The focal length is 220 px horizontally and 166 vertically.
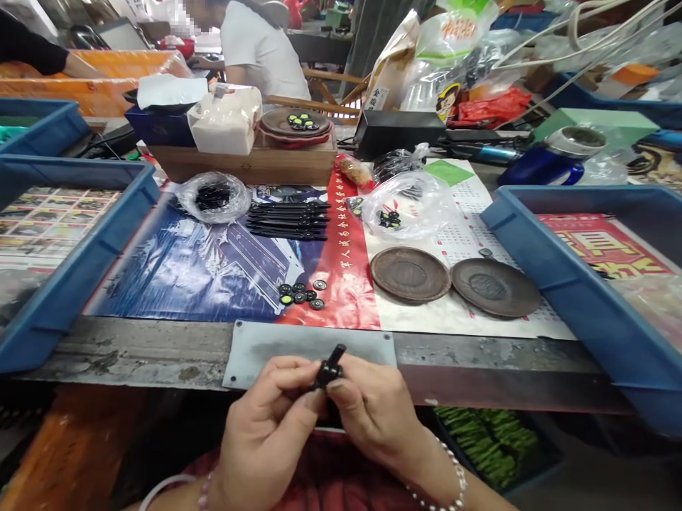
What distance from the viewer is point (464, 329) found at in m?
0.34

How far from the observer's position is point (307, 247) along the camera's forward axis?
0.38 m

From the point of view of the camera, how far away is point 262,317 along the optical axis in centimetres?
28.5

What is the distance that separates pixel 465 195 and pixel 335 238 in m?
0.33

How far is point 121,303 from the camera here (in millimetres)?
252

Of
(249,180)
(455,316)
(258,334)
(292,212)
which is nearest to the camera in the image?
(258,334)

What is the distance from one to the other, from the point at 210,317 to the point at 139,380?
0.11 meters

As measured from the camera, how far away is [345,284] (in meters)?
0.34

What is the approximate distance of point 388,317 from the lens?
1.076 ft

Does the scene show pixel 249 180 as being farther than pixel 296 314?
Yes

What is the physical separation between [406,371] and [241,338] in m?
0.21

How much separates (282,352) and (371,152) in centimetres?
57.6

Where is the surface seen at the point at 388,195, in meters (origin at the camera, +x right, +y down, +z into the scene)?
(0.071, -0.125, 0.378)

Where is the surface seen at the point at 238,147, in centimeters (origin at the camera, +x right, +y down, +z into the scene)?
(-16.6, -23.5, 33.7)

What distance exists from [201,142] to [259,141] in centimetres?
10.6

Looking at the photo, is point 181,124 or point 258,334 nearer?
point 258,334

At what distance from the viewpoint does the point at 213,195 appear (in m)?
0.40

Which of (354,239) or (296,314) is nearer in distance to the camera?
(296,314)

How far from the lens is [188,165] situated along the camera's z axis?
393 mm

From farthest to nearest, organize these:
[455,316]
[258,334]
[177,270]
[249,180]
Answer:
[249,180] → [455,316] → [177,270] → [258,334]

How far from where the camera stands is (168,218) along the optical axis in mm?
356

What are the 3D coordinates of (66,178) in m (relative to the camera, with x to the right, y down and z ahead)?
(-0.528, -0.200, 0.329)

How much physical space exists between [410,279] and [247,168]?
15.43 inches
